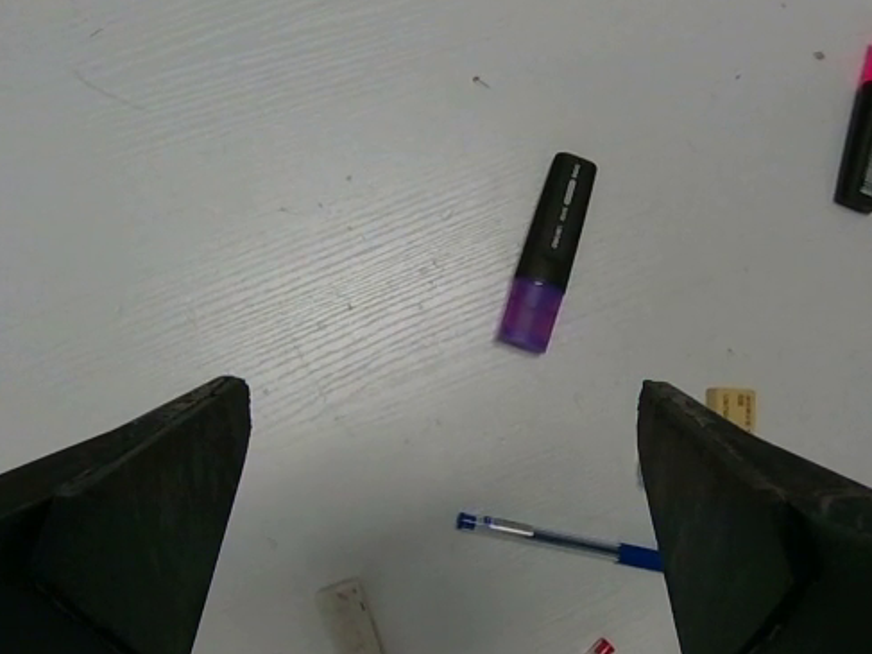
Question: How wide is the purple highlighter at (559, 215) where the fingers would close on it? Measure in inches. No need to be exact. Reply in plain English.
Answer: The purple highlighter at (559, 215) is approximately 1 inch in width.

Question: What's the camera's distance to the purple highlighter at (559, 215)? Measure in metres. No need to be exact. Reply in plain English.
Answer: The purple highlighter at (559, 215) sits 0.36 metres from the camera.

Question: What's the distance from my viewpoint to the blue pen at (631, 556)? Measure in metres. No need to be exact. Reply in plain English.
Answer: The blue pen at (631, 556) has a depth from the camera of 0.35 metres.

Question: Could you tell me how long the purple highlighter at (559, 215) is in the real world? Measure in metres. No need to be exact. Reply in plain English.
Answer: Judging from the image, the purple highlighter at (559, 215) is about 0.10 metres long.

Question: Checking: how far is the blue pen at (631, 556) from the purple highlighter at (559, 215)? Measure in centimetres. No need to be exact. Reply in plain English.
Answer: The estimated distance from the purple highlighter at (559, 215) to the blue pen at (631, 556) is 18 centimetres.

